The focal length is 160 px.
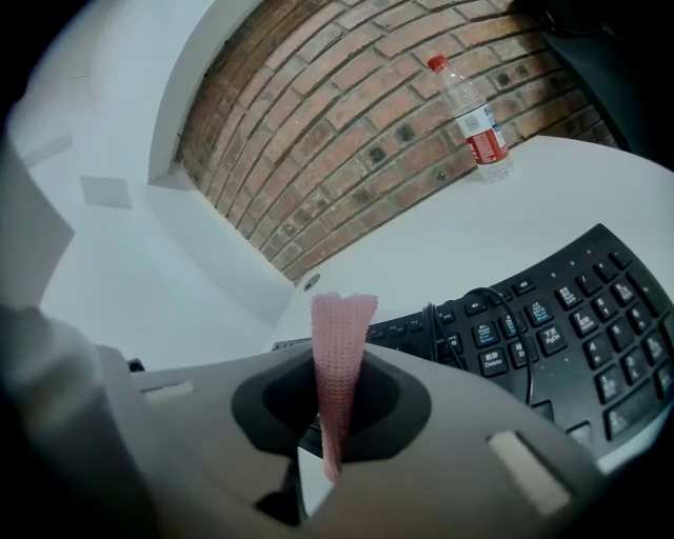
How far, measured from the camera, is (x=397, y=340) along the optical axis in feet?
0.400

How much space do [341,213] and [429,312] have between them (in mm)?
352

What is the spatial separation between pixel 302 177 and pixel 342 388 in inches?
17.03

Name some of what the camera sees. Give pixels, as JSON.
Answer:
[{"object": "cable", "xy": [528, 353]}]

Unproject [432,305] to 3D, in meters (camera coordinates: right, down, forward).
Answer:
(0.077, 0.034, 0.117)

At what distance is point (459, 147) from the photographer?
9.77 inches

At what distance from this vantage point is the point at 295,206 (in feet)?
1.420

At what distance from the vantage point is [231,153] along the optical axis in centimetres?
36.8

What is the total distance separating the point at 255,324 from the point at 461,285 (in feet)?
1.849

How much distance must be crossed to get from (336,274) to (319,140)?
0.323 metres

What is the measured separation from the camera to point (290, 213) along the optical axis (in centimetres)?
44.9

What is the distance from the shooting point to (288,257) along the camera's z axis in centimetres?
55.7

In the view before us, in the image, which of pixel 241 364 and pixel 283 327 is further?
pixel 283 327

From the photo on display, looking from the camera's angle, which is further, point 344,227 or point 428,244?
point 344,227

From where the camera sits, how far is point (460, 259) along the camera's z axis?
0.162 metres

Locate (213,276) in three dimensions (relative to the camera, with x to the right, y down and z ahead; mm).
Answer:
(-401, 40, 438)

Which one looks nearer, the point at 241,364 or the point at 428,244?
the point at 241,364

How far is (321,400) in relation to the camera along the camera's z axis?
80 mm
